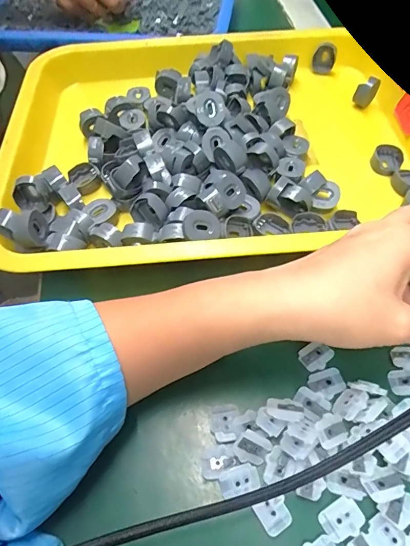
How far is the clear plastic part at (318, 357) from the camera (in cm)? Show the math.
Edge pixels: (298, 354), (334, 354)
Physical span ~ 2.4 cm
Span in pixels = 334 - 298 = 36 px
Focal length ~ 390 px
Distance = focal length * physical span / span in pixels = 390 * 2.4 / 36 = 26.0 cm
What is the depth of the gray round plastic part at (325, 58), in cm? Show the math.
Edge pixels: (324, 43), (324, 75)
Physical span ~ 3.5 cm
Span in pixels = 75 - 43 = 32 px
Distance = focal length * physical span / span in pixels = 390 * 3.5 / 32 = 42.7 cm
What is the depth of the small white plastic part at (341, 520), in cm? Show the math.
Edge pixels: (326, 532), (359, 508)
Physical span ~ 2.2 cm
Span in pixels = sqrt((359 - 326)**2 + (532 - 508)**2) = 41 px
Distance = focal length * physical span / span in pixels = 390 * 2.2 / 41 = 20.9 cm
